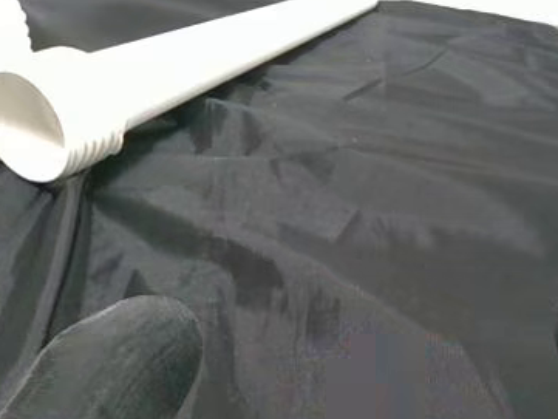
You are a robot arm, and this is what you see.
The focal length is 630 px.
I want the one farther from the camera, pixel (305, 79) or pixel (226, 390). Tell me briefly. Pixel (305, 79) lies farther out.
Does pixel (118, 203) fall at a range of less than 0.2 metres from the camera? No
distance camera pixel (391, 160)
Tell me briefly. I'd say 0.311 metres.
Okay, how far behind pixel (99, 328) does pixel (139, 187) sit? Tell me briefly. Approximately 0.203 metres.
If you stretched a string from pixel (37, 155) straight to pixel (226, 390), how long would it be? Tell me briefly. My estimate is 0.149 metres.
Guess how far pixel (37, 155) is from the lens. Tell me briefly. Roughly 0.280 metres.
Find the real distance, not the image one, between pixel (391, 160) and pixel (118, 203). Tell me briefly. I'd say 0.133 metres.
